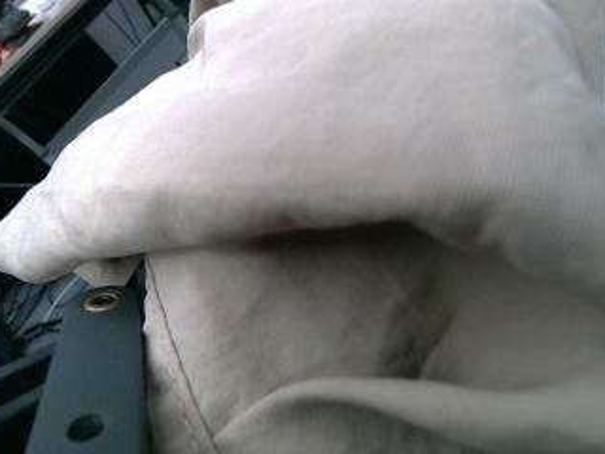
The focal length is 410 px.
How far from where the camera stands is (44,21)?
40.36 inches

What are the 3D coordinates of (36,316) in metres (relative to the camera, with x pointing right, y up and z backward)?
(-1.088, -0.368, -1.619)

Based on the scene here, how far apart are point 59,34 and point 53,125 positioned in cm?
83.5

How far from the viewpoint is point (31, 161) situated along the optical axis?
151.6 cm

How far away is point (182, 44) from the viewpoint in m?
1.790

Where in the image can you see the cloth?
(373, 190)

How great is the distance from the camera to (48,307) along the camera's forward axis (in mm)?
1618

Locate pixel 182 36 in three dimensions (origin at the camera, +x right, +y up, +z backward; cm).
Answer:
(-52.9, 83.4, -177.3)

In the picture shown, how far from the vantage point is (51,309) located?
1.601 metres

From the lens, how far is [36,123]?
1615 millimetres

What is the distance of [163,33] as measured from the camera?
1.728 meters

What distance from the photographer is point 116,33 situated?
1.879 m
